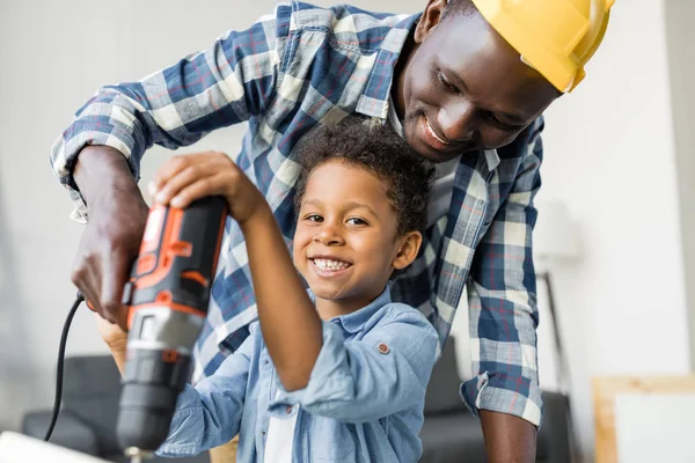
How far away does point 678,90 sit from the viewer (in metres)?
3.37

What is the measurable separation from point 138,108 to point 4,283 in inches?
92.2

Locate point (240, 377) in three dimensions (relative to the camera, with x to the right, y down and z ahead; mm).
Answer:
(-158, 217, 1092)

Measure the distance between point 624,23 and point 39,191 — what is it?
9.43 feet

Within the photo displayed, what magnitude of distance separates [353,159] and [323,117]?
13 centimetres

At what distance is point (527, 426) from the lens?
123 centimetres

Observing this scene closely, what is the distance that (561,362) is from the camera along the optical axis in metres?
3.79

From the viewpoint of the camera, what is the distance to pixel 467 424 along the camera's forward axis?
10.9 feet

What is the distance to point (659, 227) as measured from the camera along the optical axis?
11.1ft

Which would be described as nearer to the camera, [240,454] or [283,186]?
[240,454]

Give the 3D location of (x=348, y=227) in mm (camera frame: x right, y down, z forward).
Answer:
(1, -6, 1091)

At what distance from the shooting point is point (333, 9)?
4.09 feet

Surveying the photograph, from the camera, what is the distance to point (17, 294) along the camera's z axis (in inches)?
123

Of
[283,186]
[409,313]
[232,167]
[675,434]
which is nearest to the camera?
[232,167]

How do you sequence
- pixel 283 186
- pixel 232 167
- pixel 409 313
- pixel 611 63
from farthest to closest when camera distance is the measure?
1. pixel 611 63
2. pixel 283 186
3. pixel 409 313
4. pixel 232 167

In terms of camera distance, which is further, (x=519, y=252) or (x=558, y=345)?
(x=558, y=345)

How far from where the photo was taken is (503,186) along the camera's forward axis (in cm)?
132

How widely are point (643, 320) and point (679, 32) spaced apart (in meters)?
1.35

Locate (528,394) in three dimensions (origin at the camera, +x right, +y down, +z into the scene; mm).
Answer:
(305, 274, 1244)

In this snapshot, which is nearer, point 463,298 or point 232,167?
point 232,167

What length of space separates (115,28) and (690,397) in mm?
2872

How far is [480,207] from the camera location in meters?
1.28

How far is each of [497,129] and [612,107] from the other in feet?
9.63
